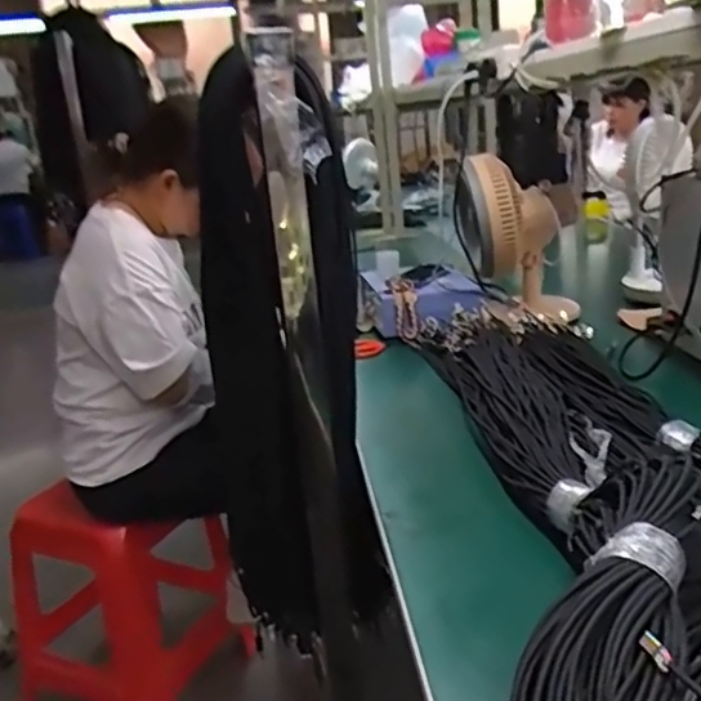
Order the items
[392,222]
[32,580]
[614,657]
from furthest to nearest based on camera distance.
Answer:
[392,222] → [32,580] → [614,657]

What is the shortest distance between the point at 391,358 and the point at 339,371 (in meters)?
0.473

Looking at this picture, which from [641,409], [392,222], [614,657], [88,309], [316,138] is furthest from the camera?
[392,222]

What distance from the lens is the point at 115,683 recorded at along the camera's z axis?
158.6 centimetres

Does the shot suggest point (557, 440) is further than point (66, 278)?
No

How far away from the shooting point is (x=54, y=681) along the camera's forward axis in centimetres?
158.3

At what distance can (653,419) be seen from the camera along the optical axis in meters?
0.839

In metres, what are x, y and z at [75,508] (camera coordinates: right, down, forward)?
(-0.530, 0.304, 1.445)

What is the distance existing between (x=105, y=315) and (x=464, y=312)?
0.611m

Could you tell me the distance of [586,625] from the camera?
42.1 cm

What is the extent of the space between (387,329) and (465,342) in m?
0.233

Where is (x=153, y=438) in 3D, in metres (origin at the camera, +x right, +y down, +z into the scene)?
(-0.358, 0.161, 1.361)

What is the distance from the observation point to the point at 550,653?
0.419 m

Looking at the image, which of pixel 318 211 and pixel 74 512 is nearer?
pixel 318 211

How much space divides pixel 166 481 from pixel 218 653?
470 mm

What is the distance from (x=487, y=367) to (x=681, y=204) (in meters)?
0.401

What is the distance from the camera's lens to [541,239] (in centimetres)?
139.6

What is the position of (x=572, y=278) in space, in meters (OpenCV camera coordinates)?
(0.832, -0.268, 2.739)

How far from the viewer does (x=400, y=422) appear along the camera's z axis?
1176 millimetres

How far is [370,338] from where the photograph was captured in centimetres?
138.9

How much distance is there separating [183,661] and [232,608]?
0.637 ft

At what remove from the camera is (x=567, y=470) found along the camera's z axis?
0.740 m

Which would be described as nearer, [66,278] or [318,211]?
[318,211]
